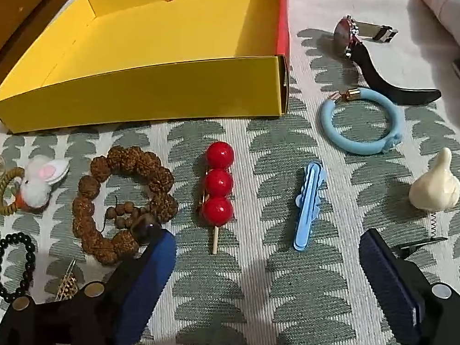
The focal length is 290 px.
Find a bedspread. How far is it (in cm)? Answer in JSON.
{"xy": [272, 301], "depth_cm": 15.8}
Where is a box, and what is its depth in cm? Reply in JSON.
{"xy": [143, 84], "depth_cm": 18.8}
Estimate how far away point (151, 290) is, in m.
0.086
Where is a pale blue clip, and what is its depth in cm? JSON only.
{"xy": [309, 206], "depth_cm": 17.4}
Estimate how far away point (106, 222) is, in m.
0.196
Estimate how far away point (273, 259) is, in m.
0.170
